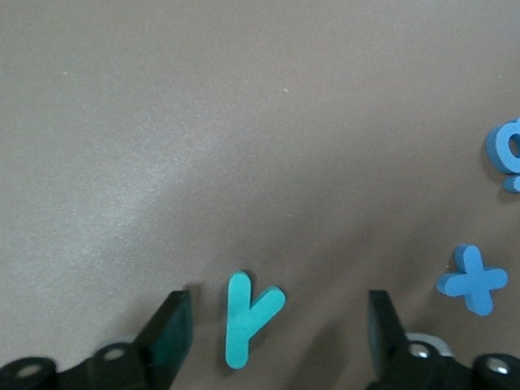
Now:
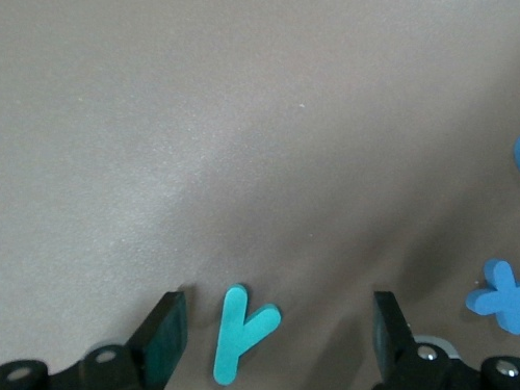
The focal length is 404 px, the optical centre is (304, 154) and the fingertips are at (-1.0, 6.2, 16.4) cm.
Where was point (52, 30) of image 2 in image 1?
[39, 3]
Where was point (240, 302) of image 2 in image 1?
[244, 287]
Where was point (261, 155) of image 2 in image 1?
[244, 136]
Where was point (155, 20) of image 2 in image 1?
out of view
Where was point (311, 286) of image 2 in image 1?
[304, 278]
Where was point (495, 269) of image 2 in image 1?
[465, 254]
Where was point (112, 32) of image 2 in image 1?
[100, 9]
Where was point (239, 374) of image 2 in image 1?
[250, 358]
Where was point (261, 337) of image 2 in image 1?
[269, 318]
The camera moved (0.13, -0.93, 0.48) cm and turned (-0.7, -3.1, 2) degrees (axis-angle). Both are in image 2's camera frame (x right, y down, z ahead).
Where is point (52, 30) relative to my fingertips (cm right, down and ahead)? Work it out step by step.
In image 1: (39, 3)
Lens distortion: small
Corrected for the turn = (39, 3) rotated by (0.7, 3.1, -2) degrees = (63, 11)
Disparity in y = 11 - 30 = -19 px
Pixels from centre = 11 - 154 = -143 px
Depth = (focal length * move down - pixels from centre * move ahead) / disparity = (404 * (-0.93) - (-143) * 0.48) / (-19) = (-375.72 - (-68.64)) / (-19) = -307.08 / (-19) = 16.2 cm
Right of the camera = (x - centre x) * depth / focal length = (52 - 304) * 16.2 / 404 = -10.1 cm
Down from the camera = (y - centre y) * depth / focal length = (30 - 154) * 16.2 / 404 = -5.0 cm
Offset = (right, down, depth) - fingertips = (-10.1, -5.0, 16.2) - (-1.0, 6.2, 16.4) = (-9.1, -11.2, -0.2) cm
Between the fingers? no
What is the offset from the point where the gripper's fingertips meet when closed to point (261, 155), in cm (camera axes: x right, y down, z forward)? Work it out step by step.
In image 1: (244, 136)
Lens distortion: small
Corrected for the turn = (244, 136) rotated by (0.7, 3.1, -2) degrees = (265, 133)
Disparity in y = 133 - 155 = -22 px
Pixels from centre = 133 - 154 = -21 px
Depth = (focal length * move down - pixels from centre * move ahead) / disparity = (404 * (-0.93) - (-21) * 0.48) / (-22) = (-375.72 - (-10.08)) / (-22) = -365.64 / (-22) = 16.6 cm
Right of the camera = (x - centre x) * depth / focal length = (261 - 304) * 16.6 / 404 = -1.8 cm
Down from the camera = (y - centre y) * depth / focal length = (155 - 154) * 16.6 / 404 = 0.0 cm
Offset = (right, down, depth) - fingertips = (-1.8, 0.0, 16.6) - (-1.0, 6.2, 16.4) = (-0.8, -6.2, 0.2) cm
Between the fingers? no
